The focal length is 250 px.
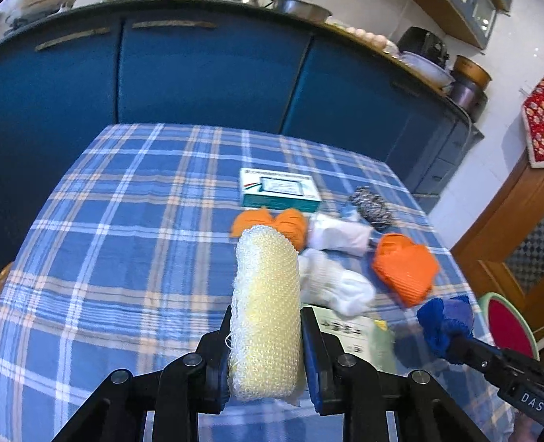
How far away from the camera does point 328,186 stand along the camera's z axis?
34.8cm

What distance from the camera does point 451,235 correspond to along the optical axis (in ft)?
4.170

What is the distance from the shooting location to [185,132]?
0.374m

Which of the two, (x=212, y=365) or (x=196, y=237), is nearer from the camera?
(x=212, y=365)

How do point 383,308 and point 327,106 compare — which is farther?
point 327,106

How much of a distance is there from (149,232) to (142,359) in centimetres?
11.7

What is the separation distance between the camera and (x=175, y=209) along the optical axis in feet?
0.786

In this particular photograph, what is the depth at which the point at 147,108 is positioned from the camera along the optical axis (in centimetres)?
41.1

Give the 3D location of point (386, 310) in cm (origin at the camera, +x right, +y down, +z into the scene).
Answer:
(11.1, 8.5, 20.8)

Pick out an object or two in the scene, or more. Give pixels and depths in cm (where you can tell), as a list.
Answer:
- wooden door (525, 232)
- checked tablecloth (119, 256): 18.3 cm

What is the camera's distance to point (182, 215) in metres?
0.236

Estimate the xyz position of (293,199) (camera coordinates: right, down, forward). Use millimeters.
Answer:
(23, -24, 272)

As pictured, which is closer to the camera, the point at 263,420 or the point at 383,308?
the point at 263,420

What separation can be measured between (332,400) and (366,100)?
721 millimetres

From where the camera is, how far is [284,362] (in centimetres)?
7.8

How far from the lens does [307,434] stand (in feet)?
0.381

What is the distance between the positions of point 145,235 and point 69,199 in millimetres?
125

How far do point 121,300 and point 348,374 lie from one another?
16.9cm
